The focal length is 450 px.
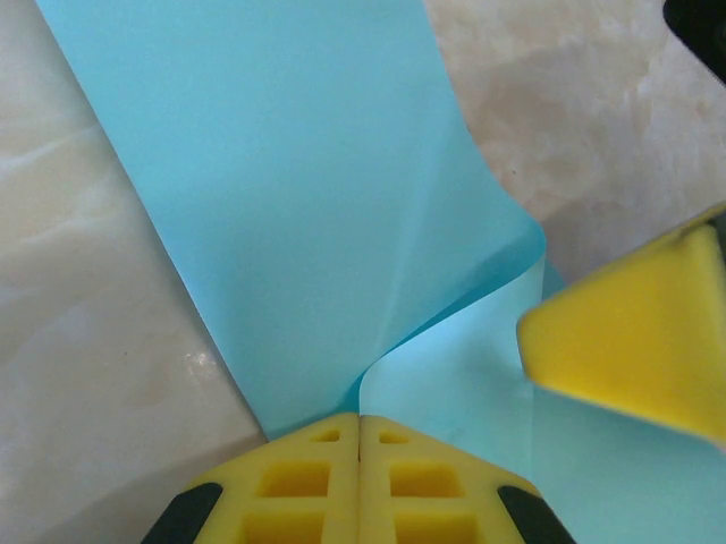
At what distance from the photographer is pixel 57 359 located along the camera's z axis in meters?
0.075

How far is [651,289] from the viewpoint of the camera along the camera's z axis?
74mm

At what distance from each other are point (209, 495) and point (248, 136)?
7.4cm

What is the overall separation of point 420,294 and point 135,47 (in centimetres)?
8.5

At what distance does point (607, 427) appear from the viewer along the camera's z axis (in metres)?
0.132

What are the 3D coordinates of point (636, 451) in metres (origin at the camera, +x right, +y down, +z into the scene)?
(0.084, 0.053, 0.132)

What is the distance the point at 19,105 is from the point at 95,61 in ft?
0.056

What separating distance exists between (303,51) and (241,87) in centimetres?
2.2

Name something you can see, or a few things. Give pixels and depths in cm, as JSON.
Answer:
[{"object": "paper", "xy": [295, 204], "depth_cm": 10.3}]

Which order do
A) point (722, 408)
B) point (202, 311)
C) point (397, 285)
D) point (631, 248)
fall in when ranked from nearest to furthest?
point (722, 408)
point (202, 311)
point (397, 285)
point (631, 248)

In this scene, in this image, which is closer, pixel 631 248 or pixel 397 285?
pixel 397 285

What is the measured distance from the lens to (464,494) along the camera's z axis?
0.063 m

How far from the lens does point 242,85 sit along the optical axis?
10.4 centimetres

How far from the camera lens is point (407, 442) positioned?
0.078 metres

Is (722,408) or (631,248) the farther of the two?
(631,248)

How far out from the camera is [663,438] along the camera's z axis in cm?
13.9

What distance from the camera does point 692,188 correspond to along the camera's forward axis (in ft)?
0.671

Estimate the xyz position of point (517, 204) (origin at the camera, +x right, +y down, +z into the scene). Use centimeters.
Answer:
(5.2, -2.3, 14.2)
